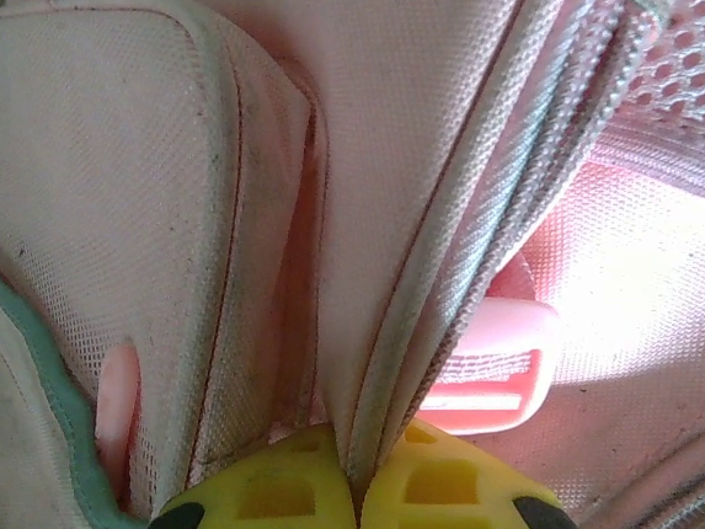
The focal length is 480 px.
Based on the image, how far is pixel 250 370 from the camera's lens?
0.267 feet

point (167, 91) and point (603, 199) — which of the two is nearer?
point (167, 91)

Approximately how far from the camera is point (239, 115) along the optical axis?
7.6 centimetres

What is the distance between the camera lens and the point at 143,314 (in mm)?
90

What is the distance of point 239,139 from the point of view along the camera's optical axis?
0.08 m

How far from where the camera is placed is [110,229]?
99 millimetres

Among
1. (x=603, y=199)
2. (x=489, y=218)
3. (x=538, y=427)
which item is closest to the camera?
(x=489, y=218)

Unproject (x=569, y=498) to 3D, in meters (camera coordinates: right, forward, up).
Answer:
(0.057, 0.125, -0.061)

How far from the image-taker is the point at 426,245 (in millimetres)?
65

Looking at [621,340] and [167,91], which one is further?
[621,340]

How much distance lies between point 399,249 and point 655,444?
97 mm

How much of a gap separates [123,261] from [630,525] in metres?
0.13

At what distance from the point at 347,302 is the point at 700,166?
74mm

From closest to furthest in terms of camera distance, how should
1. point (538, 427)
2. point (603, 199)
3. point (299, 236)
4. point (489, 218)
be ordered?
point (489, 218)
point (299, 236)
point (603, 199)
point (538, 427)

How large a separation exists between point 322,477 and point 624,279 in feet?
0.28

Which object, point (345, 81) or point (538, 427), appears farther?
point (538, 427)

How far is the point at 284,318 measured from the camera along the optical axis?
0.09m

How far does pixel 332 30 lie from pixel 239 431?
6.9 centimetres

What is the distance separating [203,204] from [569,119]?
55mm

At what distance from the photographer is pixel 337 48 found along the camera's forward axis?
3.07 inches

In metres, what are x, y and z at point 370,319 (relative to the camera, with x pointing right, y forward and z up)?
(0.003, 0.071, -0.008)

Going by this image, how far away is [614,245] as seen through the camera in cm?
11.0

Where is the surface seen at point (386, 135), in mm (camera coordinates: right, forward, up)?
(5, 70, 19)
